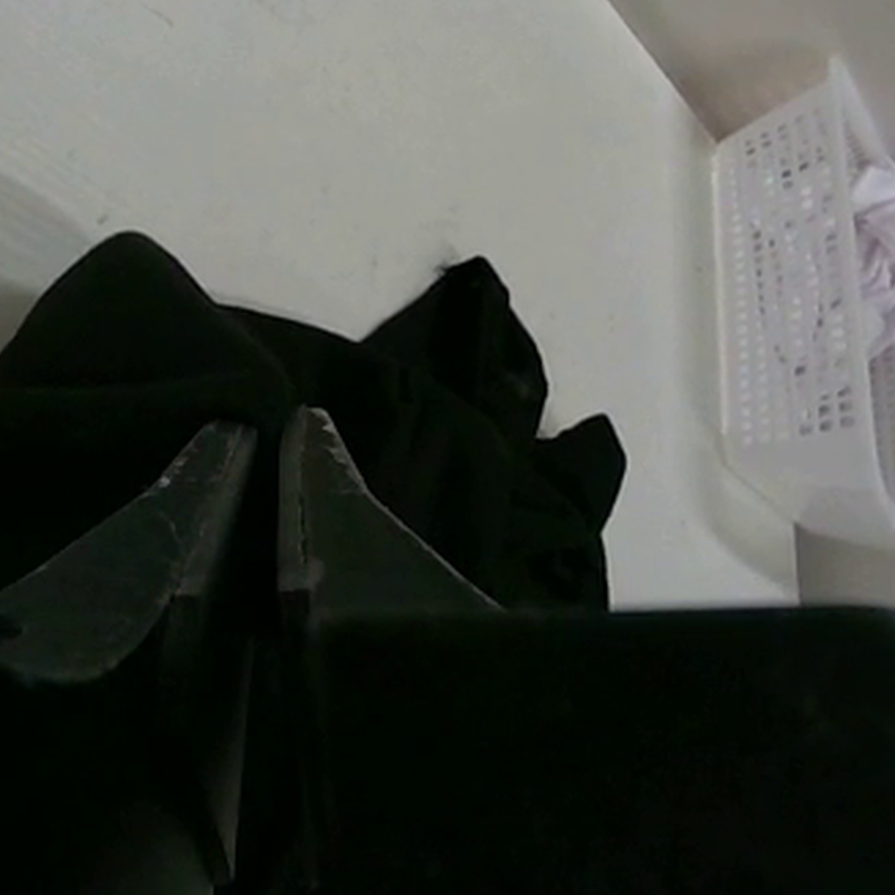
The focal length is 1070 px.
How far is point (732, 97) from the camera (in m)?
0.84
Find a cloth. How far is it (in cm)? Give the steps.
Location: (890, 195)
Edge pixels: (890, 162), (890, 346)
Size in pixels = 346 − 162 = 184 px
Physical size ≈ 15.3 cm
Distance from the camera = focal length × physical size ÷ size in pixels = 1070 × 15.3 ÷ 184 = 89.0 cm
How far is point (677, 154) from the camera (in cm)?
78.0
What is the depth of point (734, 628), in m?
0.03
